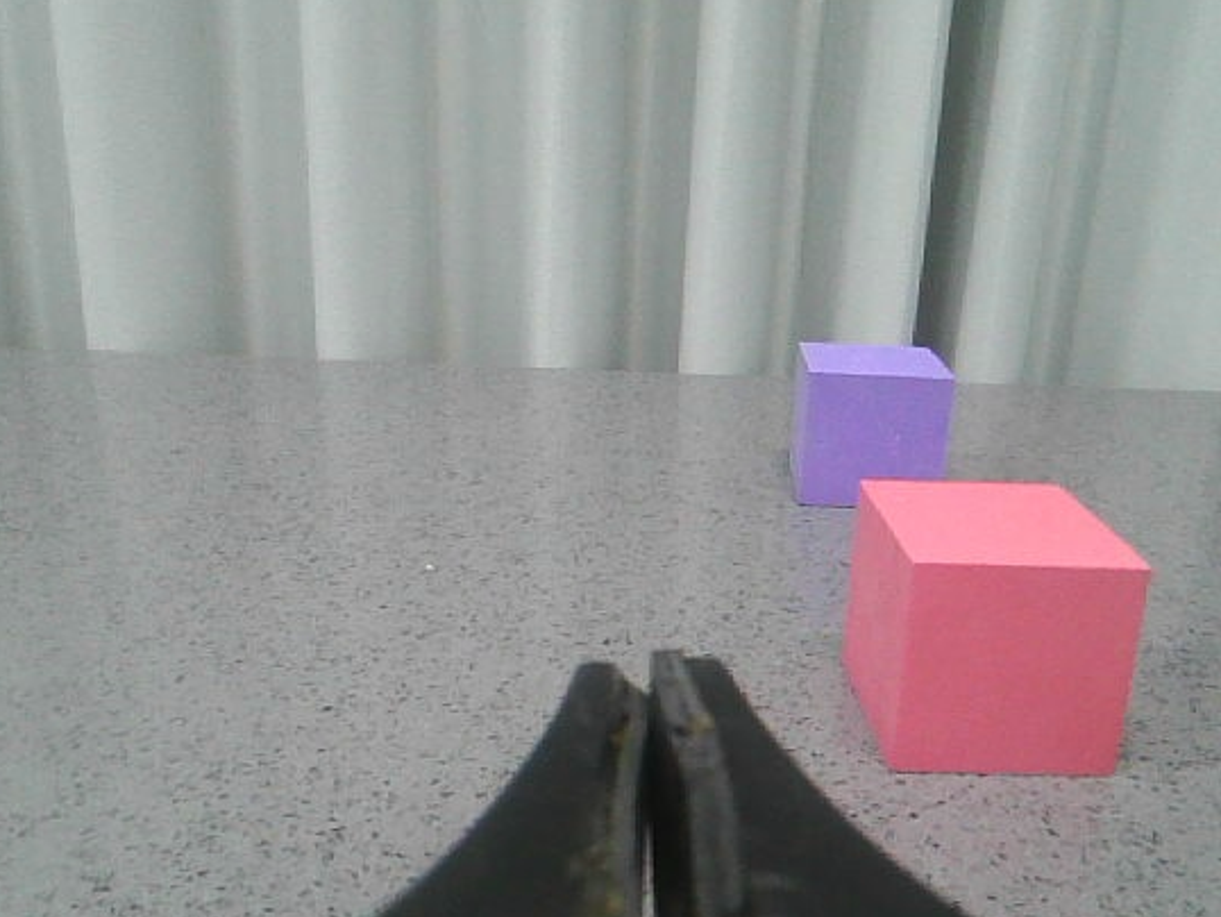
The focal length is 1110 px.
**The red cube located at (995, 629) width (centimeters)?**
8.2 cm

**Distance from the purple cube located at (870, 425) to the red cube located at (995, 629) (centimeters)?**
20.1 cm

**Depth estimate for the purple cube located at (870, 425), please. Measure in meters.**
0.468 m

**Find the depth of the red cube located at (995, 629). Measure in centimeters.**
27.7 cm

